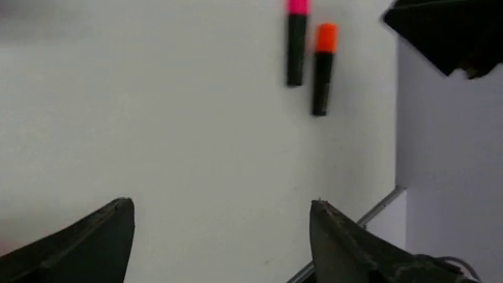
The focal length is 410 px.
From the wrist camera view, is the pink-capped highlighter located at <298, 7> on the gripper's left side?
No.
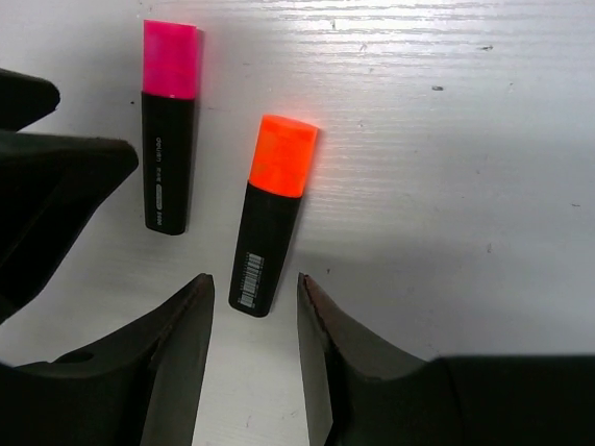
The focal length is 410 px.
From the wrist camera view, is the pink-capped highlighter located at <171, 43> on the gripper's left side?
Yes.
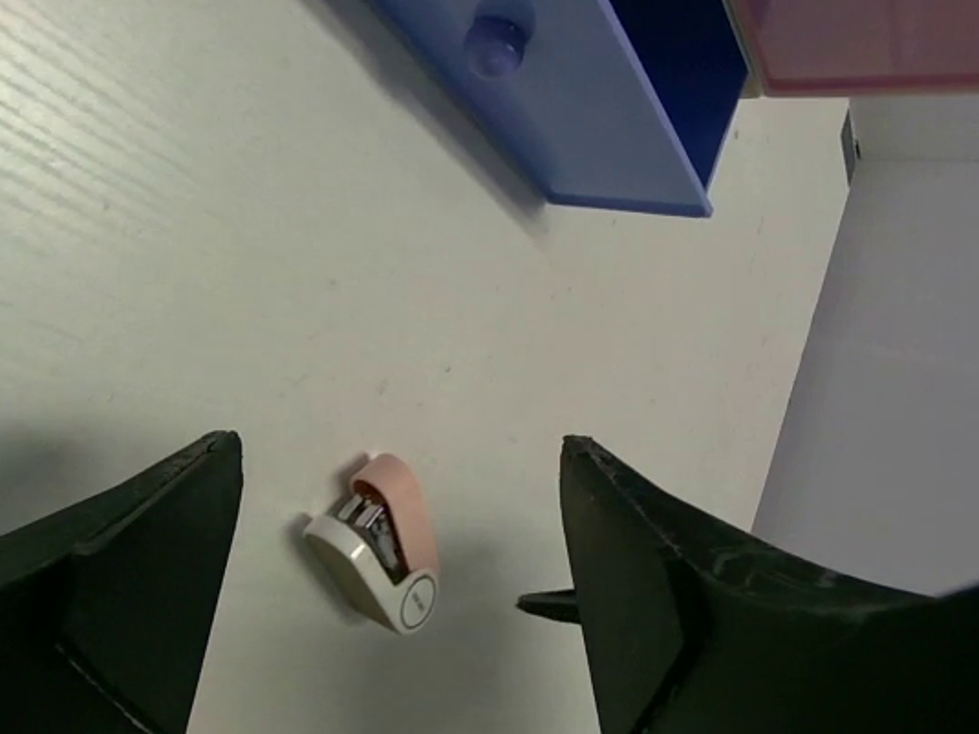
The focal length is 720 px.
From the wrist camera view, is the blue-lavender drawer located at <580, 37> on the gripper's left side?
No.
